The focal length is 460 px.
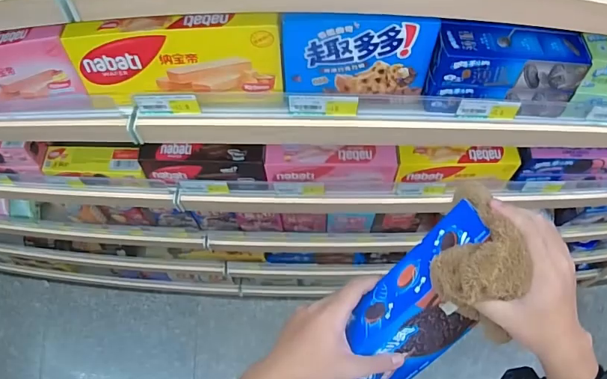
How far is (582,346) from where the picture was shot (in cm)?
33.2

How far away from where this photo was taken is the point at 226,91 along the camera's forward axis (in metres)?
0.531

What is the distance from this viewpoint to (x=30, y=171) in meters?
0.691

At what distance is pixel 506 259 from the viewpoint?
1.006 feet

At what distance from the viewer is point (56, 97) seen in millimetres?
521

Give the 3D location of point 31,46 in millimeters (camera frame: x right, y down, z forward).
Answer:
(-323, -156, 453)

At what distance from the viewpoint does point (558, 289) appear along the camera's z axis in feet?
1.080

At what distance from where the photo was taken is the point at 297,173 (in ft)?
2.257

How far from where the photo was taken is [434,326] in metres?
0.402

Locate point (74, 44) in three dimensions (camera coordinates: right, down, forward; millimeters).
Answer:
(-261, -155, 454)

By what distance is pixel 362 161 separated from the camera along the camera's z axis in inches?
26.41

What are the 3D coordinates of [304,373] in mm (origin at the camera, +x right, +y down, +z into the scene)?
(-2, 162, 384)
